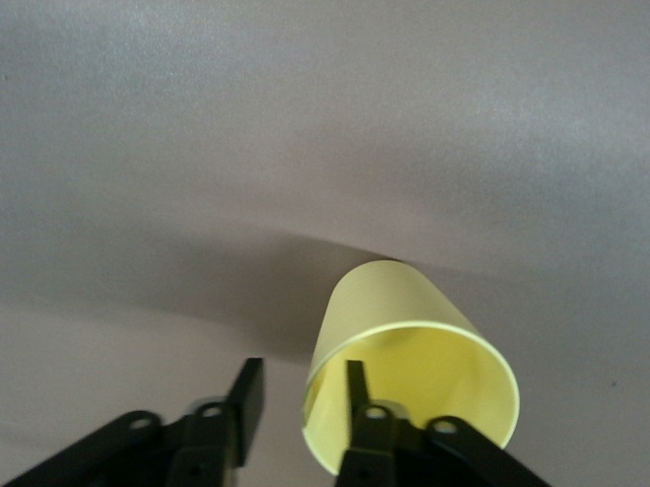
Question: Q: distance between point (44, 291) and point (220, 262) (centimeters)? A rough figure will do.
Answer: Approx. 10 centimeters

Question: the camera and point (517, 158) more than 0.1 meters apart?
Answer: Yep

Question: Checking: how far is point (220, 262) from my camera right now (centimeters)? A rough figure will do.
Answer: Approx. 21 centimeters

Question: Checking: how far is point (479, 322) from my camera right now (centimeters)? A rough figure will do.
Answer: Approx. 21 centimeters

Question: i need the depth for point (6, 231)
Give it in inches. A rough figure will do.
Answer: Approx. 8 inches

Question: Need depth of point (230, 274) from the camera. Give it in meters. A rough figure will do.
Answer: Approx. 0.21 meters

